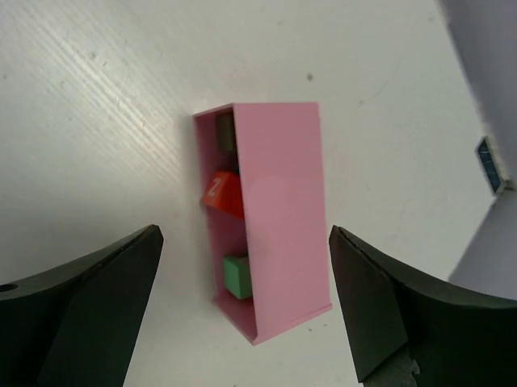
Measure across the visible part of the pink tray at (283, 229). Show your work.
True span: about 16.2 cm
Opposite edges: (255, 103), (280, 333)
Span in the image = sqrt((280 - 255)^2 + (333 - 103)^2) = 231 px
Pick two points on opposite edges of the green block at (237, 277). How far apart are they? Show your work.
True span: about 3.4 cm
Opposite edges: (235, 256), (239, 298)
Span in the image = sqrt((239 - 235)^2 + (298 - 256)^2) = 42 px
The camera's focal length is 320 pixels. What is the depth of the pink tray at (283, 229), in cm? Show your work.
Depth = focal length * true span / span in the image = 320 * 16.2 / 231 = 22.4 cm
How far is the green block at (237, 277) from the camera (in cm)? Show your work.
Depth = focal length * true span / span in the image = 320 * 3.4 / 42 = 25.9 cm
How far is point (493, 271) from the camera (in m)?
0.506
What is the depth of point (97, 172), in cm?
22.4
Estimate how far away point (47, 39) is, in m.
0.199
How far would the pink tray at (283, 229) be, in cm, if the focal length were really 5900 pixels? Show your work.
Depth = focal length * true span / span in the image = 5900 * 16.2 / 231 = 413.8 cm
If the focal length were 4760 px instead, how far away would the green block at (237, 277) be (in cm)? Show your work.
Depth = focal length * true span / span in the image = 4760 * 3.4 / 42 = 385.3 cm
